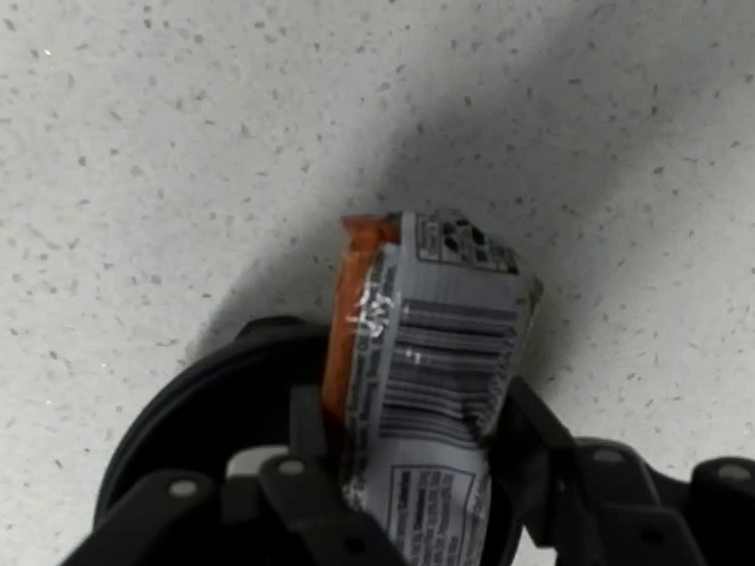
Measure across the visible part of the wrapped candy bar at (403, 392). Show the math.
Physical size ≈ 3.7 cm
Edge pixels: (324, 379), (500, 409)
Apparent size = √((500 − 324)² + (409 − 379)²) = 179 px
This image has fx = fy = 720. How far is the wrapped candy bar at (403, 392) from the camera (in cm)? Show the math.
Distance from the camera = focal length × physical size / apparent size = 720 × 3.7 / 179 = 14.9 cm
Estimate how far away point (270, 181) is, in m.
0.224
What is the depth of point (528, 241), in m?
0.246
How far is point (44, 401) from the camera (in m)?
0.238
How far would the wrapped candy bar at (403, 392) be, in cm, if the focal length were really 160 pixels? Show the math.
Distance from the camera = focal length × physical size / apparent size = 160 × 3.7 / 179 = 3.3 cm
